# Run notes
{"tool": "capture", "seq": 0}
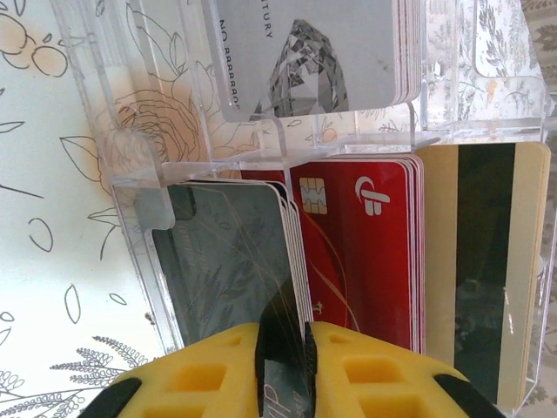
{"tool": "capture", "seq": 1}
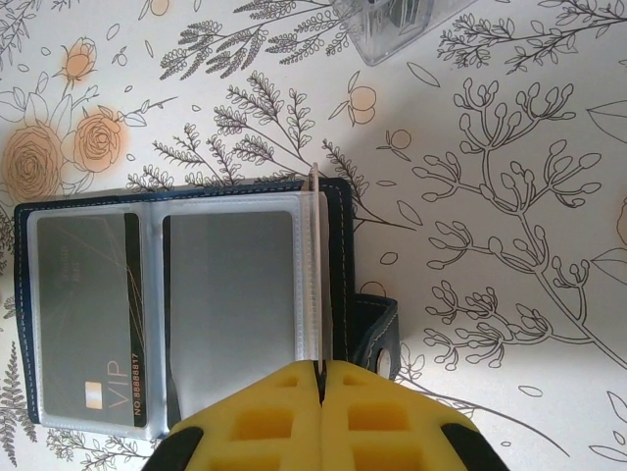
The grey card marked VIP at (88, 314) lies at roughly 15.8cm from the camera.
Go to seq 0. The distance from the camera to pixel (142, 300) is 12.3cm.
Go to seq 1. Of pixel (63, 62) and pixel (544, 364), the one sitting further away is pixel (63, 62).
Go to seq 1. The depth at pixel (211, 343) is 14.3cm.
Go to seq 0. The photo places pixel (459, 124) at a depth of 27.4cm.
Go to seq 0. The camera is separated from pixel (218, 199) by 8.7cm.
